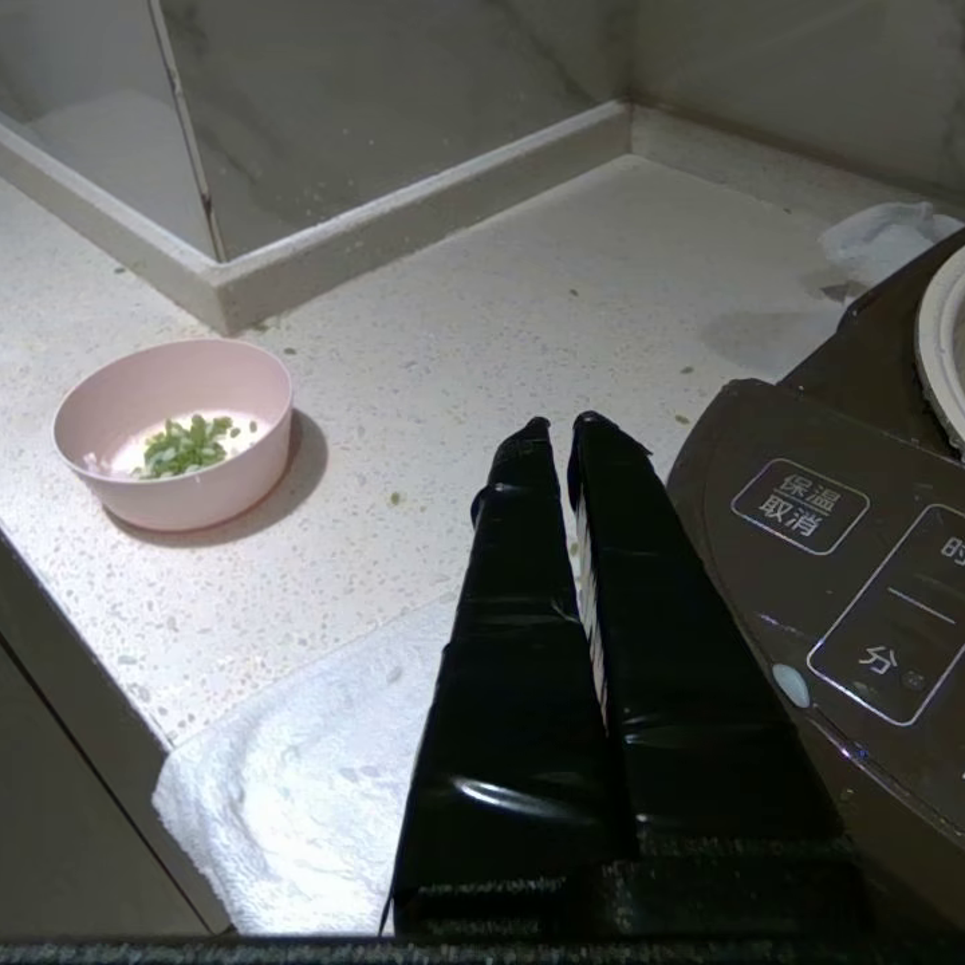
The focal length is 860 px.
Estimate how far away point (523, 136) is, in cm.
68.5
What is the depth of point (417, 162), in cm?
62.1
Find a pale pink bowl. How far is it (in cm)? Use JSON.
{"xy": [203, 373], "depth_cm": 49.0}
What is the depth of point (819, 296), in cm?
57.7
